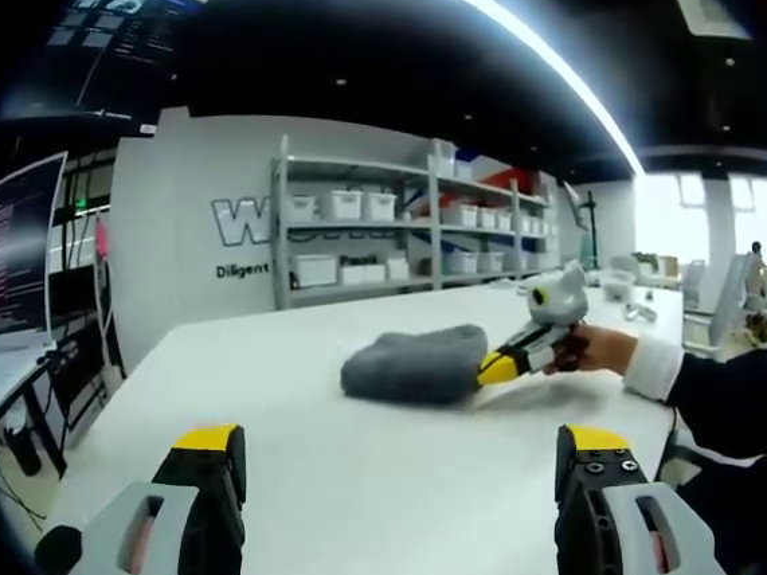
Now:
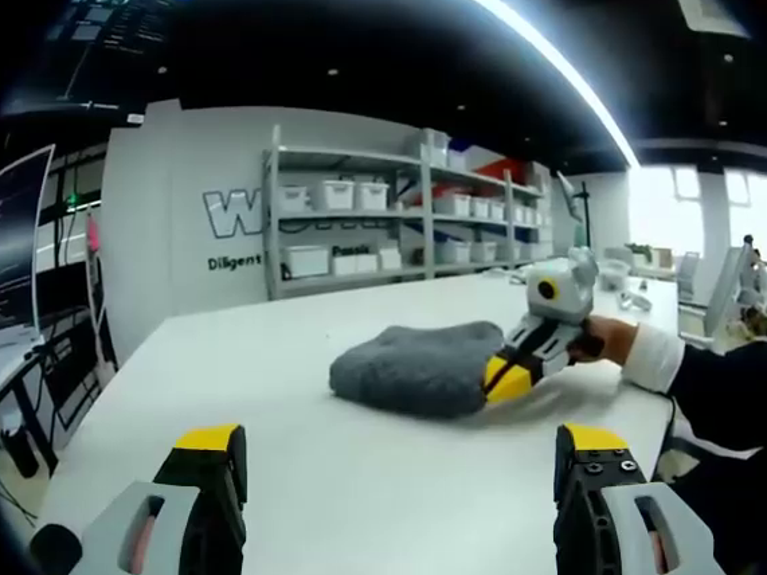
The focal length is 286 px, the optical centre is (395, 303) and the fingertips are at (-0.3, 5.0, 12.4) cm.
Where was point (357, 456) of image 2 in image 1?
[366, 458]
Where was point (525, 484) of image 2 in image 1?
[525, 483]
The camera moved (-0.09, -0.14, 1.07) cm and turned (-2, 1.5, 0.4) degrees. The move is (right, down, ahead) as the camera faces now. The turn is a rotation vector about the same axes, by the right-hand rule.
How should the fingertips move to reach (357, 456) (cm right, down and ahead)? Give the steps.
Same point in image 1: (366, 458)
Lens distortion: too large to triangulate
Depth: about 23.4 cm
Right of the camera: about -3.5 cm
Down from the camera: about 14.0 cm
From the fingertips = (right, down, depth) - fingertips = (-3.5, 14.0, 23.4) - (-0.3, 5.0, 12.4) = (-3.2, 9.0, 11.0) cm
Is that point where the fingertips would close? no
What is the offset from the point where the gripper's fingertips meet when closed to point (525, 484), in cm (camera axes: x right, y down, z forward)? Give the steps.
Same point in image 1: (525, 483)
Lens distortion: too large to triangulate
Depth: about 17.7 cm
Right of the camera: about 10.4 cm
Down from the camera: about 14.5 cm
From the fingertips = (right, down, depth) - fingertips = (10.4, 14.5, 17.7) - (-0.3, 5.0, 12.4) = (10.7, 9.5, 5.3) cm
Is that point where the fingertips would close? no
